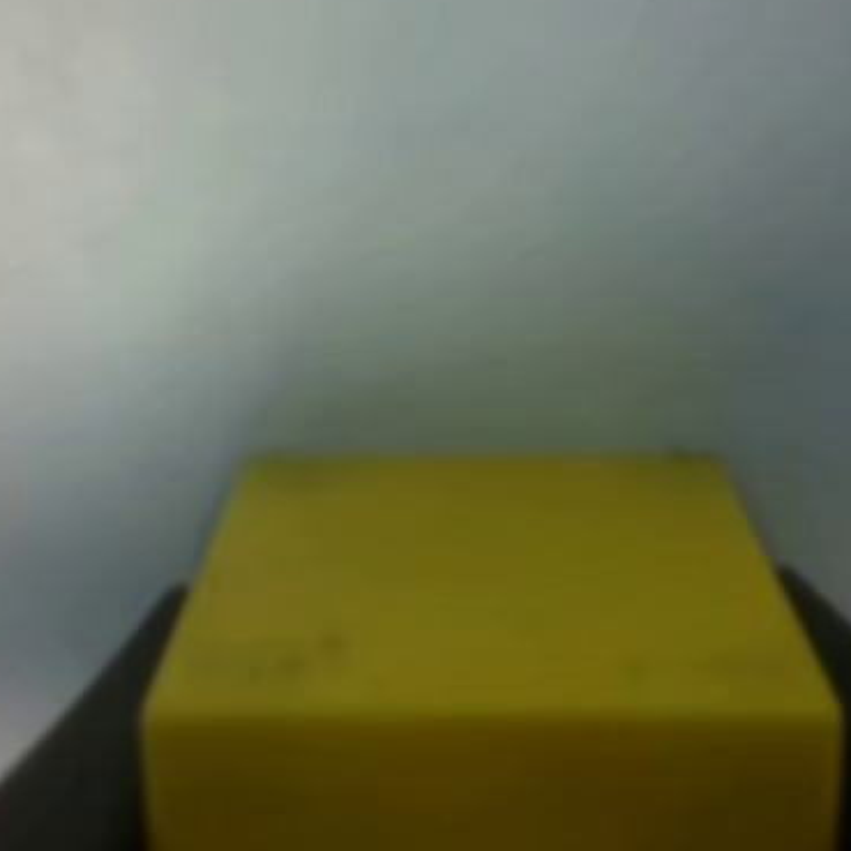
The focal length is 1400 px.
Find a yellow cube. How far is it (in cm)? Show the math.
Pixel: (443, 653)
Edges: (169, 653), (810, 653)
Size in the image = 810 − 169 = 641 px
Physical size ≈ 4.3 cm
Depth = focal length × physical size ÷ size in the image = 1400 × 4.3 ÷ 641 = 9.4 cm
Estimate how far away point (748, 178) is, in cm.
11.1
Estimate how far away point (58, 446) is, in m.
0.12
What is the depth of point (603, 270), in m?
0.11
